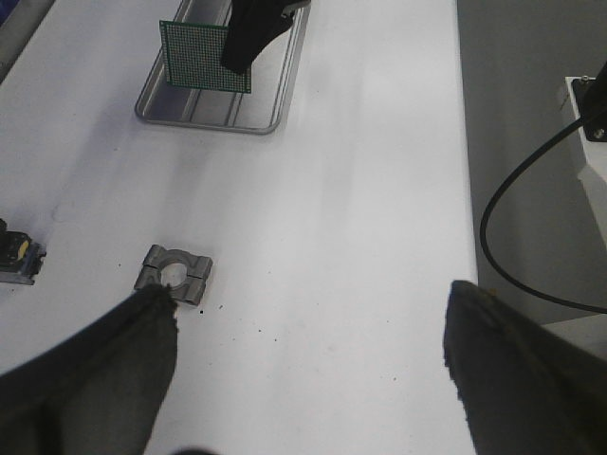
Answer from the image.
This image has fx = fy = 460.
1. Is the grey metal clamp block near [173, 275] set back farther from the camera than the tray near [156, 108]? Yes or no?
no
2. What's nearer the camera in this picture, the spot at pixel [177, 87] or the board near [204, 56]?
board near [204, 56]
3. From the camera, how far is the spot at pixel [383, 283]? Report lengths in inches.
14.7
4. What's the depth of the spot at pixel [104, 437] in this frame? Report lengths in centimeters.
8.2
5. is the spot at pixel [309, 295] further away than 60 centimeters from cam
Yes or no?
no
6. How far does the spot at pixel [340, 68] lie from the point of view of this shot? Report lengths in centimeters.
51.0
